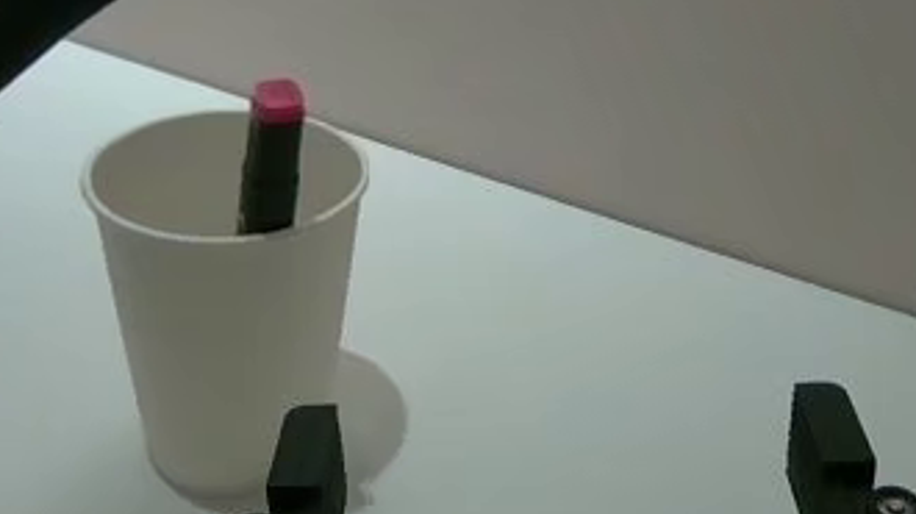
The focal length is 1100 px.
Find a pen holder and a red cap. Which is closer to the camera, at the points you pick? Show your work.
Pen holder: at (229, 315), depth: about 32.6 cm
Red cap: at (278, 104), depth: about 29.3 cm
Compare the depths: 29.3 < 32.6
Answer: red cap
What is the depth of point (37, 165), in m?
0.557
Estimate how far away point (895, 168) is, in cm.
48.1
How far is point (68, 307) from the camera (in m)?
0.461
